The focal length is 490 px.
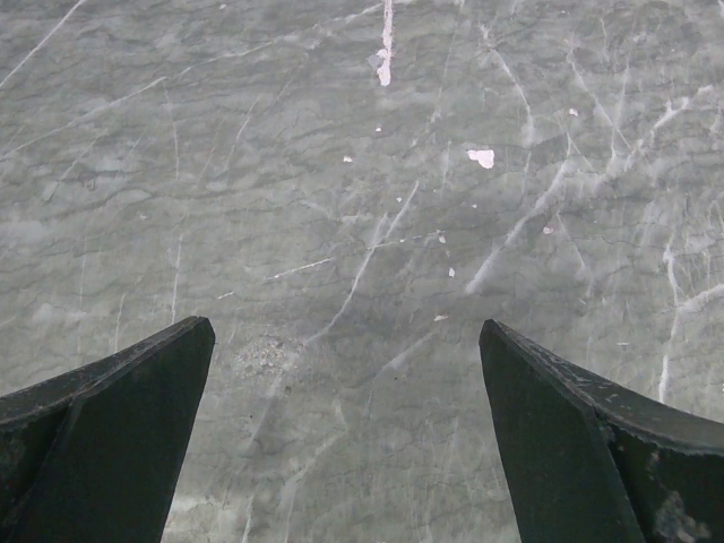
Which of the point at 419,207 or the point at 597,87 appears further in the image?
the point at 597,87

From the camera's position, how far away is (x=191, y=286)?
20.8 cm

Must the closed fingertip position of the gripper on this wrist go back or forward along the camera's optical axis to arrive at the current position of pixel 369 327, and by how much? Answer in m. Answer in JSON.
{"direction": "forward", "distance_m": 0.046}

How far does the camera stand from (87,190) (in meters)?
0.233

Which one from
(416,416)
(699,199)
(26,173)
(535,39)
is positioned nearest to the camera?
(416,416)

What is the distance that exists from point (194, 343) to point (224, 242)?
0.088m

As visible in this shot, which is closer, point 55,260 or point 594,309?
point 594,309

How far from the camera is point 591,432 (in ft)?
0.251

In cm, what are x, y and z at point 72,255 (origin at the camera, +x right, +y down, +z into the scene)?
(-13.0, -0.7, 21.8)

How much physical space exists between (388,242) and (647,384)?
0.114 m

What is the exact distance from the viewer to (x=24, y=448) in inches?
2.68

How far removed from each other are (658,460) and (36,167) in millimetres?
279

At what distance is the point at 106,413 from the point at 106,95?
0.227m

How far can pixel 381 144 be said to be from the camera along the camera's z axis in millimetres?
235

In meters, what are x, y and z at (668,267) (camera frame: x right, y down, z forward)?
(0.127, -0.002, 0.200)

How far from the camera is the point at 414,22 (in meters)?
0.271

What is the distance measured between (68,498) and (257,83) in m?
0.225

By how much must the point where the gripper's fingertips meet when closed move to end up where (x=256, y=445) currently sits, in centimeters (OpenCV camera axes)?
(-3.3, 4.5, 2.9)

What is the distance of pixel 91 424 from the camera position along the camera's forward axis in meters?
0.085

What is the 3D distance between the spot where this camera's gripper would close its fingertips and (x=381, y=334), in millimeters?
47

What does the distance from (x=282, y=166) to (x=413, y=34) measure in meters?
0.109

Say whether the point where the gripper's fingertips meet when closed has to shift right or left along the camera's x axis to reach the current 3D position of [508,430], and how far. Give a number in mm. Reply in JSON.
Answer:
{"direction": "right", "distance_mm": 41}

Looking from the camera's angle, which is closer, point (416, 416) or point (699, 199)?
point (416, 416)

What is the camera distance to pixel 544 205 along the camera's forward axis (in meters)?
0.215

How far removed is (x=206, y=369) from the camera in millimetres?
148

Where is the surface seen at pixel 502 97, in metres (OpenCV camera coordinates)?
(0.071, -0.087, 0.244)

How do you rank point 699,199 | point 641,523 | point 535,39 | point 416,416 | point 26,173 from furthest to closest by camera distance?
point 535,39, point 26,173, point 699,199, point 416,416, point 641,523
